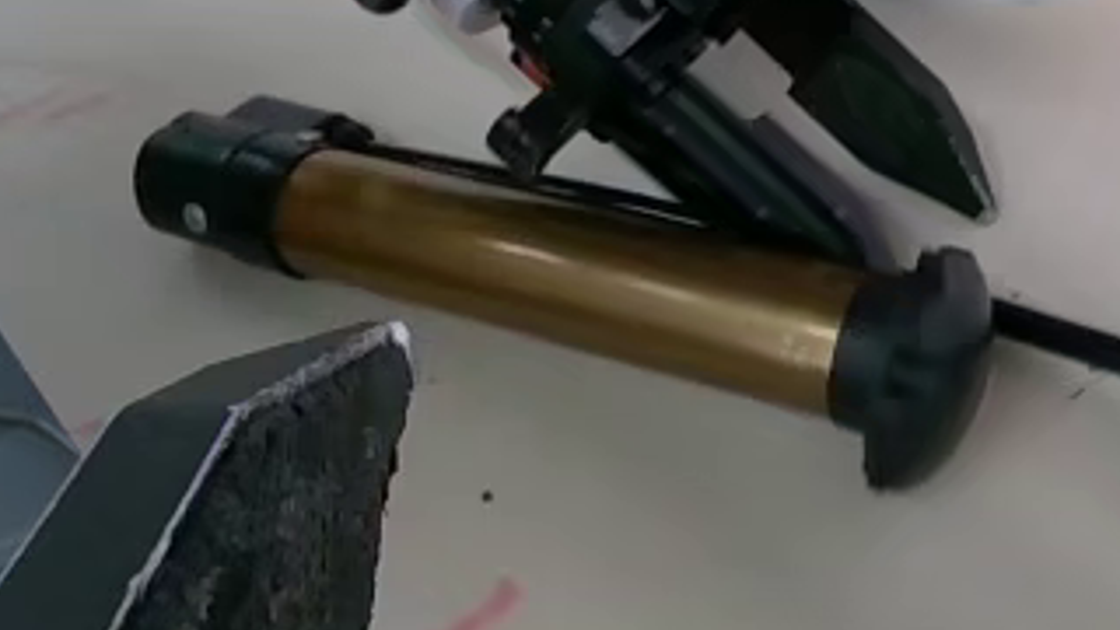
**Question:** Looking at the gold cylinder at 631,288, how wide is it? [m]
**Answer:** about 0.026 m

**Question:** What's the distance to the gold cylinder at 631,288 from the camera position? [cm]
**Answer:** about 26.1 cm

